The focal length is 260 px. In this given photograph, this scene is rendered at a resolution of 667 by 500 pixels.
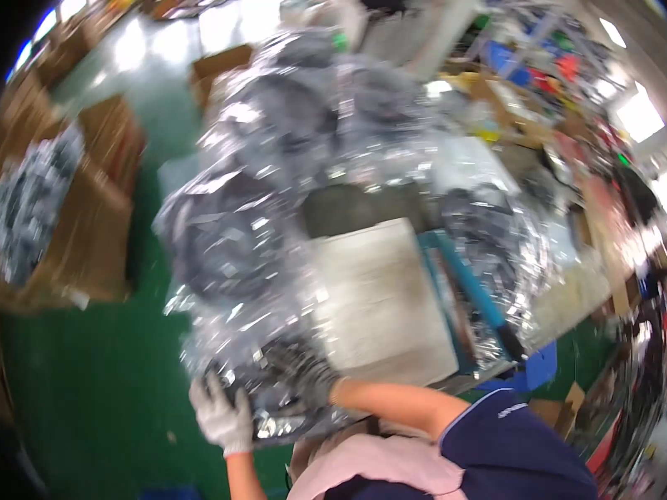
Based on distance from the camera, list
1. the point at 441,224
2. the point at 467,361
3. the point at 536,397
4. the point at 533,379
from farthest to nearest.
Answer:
the point at 536,397, the point at 533,379, the point at 441,224, the point at 467,361

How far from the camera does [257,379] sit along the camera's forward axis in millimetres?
434

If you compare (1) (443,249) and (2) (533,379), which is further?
(2) (533,379)

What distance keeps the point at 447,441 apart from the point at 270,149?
54.2 cm

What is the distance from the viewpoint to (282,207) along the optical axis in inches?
17.46

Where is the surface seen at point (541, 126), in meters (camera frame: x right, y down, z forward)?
(0.945, -0.601, 0.794)

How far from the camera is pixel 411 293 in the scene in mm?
560

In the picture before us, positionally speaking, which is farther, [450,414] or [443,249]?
[443,249]

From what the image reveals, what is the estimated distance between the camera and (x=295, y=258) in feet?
1.370

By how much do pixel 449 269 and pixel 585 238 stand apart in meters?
1.151

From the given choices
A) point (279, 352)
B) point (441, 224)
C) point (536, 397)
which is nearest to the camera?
point (279, 352)

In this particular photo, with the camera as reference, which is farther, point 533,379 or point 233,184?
point 533,379

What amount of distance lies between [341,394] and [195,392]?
0.291 meters

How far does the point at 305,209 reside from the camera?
675 millimetres

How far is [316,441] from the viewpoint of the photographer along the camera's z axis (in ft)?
1.498

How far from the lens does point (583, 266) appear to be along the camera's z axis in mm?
817

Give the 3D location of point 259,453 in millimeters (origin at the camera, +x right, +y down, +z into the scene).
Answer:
(-388, 969, 907)

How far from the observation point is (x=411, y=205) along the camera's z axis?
2.273ft

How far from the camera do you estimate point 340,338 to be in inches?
20.15

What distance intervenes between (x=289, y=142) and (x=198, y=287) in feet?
1.033

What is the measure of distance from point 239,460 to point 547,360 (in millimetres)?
1396

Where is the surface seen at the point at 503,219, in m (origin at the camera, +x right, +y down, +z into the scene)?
(0.545, -0.105, 0.692)

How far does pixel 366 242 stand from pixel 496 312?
32.6 cm
